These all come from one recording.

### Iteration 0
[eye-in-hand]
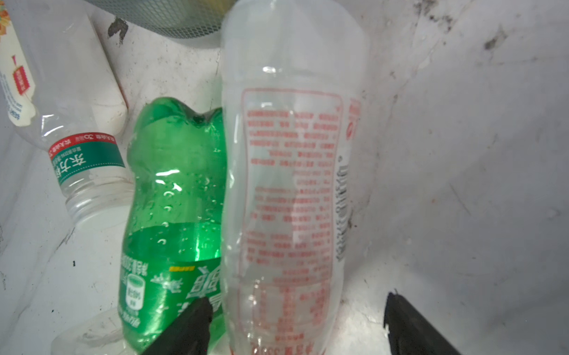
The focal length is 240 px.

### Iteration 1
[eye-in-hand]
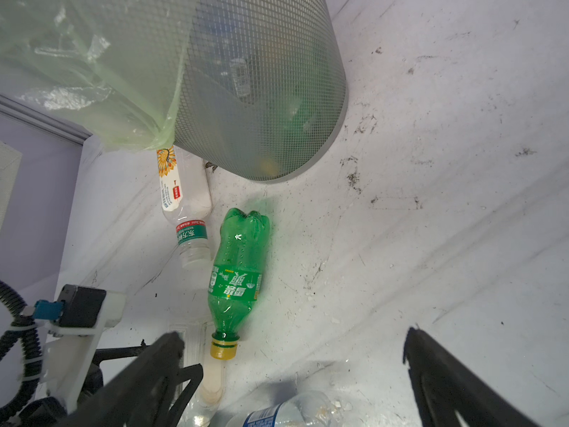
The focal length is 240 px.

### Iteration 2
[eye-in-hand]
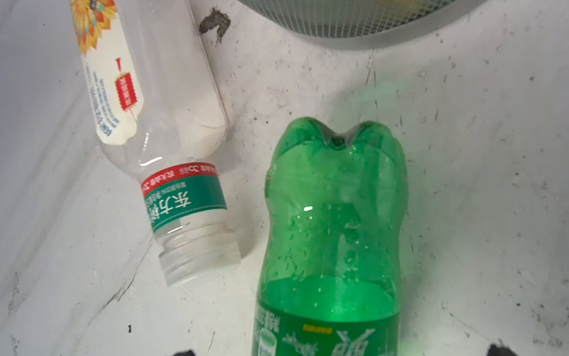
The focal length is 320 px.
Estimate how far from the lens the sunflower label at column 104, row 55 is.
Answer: About 0.197 m.
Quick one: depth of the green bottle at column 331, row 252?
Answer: Somewhere near 0.113 m.
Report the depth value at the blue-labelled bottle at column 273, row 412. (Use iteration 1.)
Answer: Approximately 0.235 m.
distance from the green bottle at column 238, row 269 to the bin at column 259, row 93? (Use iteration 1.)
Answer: approx 0.175 m
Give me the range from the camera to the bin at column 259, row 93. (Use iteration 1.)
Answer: Around 0.204 m.
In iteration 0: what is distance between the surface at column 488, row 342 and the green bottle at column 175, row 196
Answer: Roughly 0.150 m.
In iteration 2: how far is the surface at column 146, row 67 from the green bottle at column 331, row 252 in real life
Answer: Estimated: 0.141 m.
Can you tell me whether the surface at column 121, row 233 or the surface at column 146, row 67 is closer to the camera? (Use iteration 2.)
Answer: The closer one is the surface at column 146, row 67.
